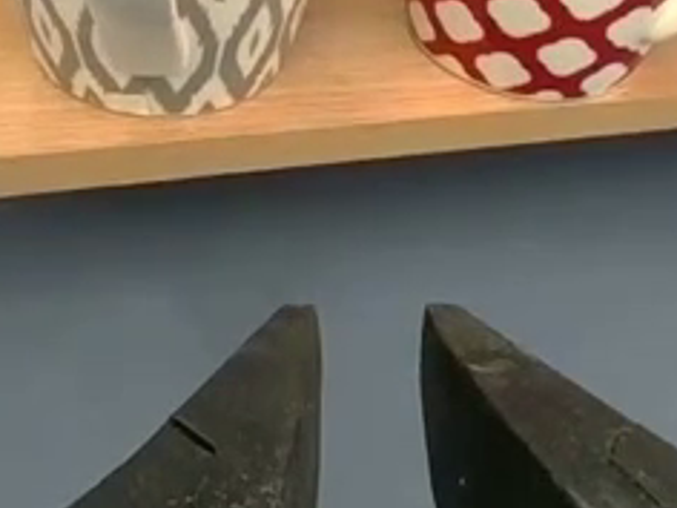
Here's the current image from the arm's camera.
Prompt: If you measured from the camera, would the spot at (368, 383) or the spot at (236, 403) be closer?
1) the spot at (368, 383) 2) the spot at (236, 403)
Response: 2

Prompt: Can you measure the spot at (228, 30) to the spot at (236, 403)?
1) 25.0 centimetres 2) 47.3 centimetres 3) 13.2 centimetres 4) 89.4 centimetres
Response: 3

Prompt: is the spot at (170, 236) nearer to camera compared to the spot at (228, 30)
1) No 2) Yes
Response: 1

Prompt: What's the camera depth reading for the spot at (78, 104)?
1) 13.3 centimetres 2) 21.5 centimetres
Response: 2

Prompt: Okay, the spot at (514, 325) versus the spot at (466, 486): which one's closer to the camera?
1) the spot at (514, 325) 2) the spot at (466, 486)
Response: 2

